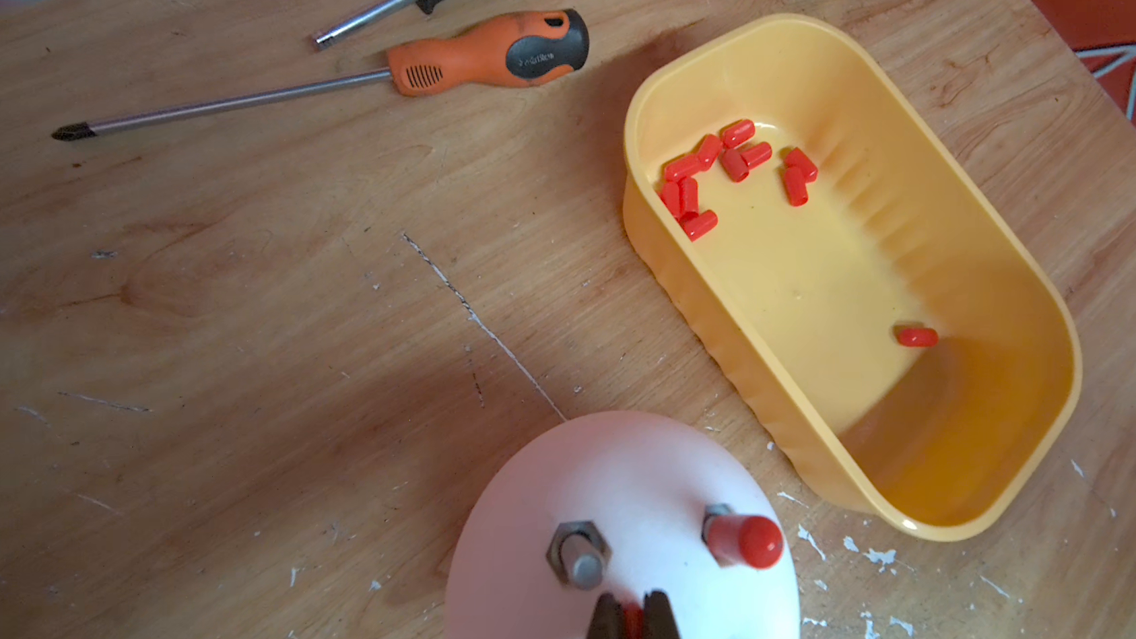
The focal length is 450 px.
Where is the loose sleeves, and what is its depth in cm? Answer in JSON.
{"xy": [737, 155], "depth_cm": 28.2}
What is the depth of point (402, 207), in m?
0.240
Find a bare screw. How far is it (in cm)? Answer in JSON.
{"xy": [582, 567], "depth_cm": 10.3}
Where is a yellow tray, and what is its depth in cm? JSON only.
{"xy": [712, 333], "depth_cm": 23.4}
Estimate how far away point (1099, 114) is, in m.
0.402
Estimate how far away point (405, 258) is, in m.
0.234
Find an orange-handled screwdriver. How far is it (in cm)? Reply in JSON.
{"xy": [487, 54], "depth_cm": 24.7}
